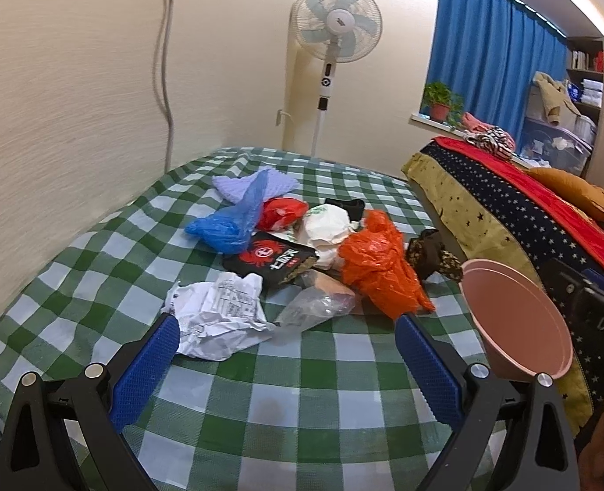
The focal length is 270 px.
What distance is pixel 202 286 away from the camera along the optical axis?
0.207m

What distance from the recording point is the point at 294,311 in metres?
0.199

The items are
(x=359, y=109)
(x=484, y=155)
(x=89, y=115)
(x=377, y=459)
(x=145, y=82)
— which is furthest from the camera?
(x=359, y=109)

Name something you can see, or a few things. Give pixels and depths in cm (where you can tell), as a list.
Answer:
- clear plastic bag [315, 305]
- dark wrapper [433, 255]: 27.8 cm
- green checked table [289, 399]: 16.5 cm
- blue bag [232, 220]: 28.8 cm
- black snack packet [275, 259]: 26.7 cm
- lilac cloth [245, 184]

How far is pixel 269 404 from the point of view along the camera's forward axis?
16.0 centimetres

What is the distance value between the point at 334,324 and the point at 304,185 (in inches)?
13.12

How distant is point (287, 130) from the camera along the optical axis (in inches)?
61.11

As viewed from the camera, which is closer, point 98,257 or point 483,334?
point 98,257

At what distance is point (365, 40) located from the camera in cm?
100.6

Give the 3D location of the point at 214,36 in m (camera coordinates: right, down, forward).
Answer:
(-0.173, -0.426, 0.409)

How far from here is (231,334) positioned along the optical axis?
183 mm

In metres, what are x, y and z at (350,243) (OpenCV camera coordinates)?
(0.046, -0.002, 0.252)

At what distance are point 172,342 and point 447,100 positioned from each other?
2039mm

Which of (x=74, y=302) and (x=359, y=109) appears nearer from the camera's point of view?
(x=74, y=302)

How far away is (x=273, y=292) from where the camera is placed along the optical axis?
0.254m

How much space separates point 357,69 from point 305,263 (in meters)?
1.497

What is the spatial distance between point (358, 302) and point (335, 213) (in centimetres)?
13.5

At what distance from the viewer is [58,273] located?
7.47 inches
